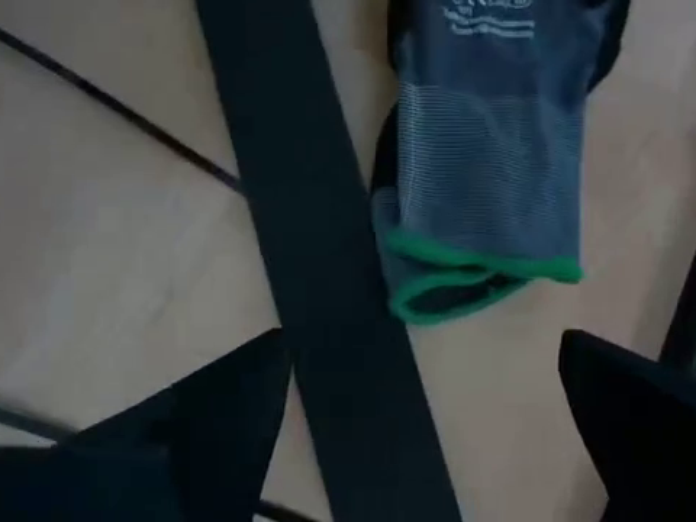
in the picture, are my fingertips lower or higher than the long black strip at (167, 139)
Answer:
In the picture, the fingertips appear lower than the long black strip at (167, 139).
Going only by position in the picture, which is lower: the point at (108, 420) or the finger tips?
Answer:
The point at (108, 420) is lower in the picture.
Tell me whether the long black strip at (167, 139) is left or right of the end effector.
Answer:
Left for the long black strip at (167, 139).
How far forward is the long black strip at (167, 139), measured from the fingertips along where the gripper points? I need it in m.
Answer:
0.127m in the pointing direction.
